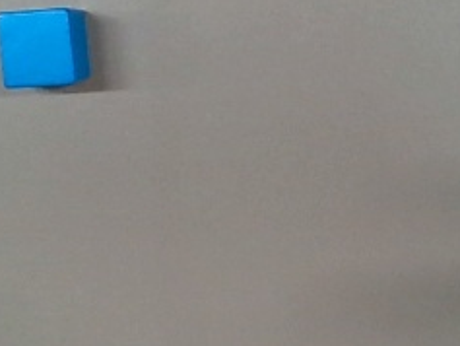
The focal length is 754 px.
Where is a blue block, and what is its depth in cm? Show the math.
Position in the image: (43, 49)
Edge pixels: (40, 8), (48, 88)
Span in pixels = sqrt((48 - 40)^2 + (88 - 8)^2) = 80 px
True span ≈ 5.1 cm
Distance = focal length * true span / span in pixels = 754 * 5.1 / 80 = 48.1 cm
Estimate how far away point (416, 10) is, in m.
0.52
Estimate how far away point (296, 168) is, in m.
0.55
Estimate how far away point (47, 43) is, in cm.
48.9
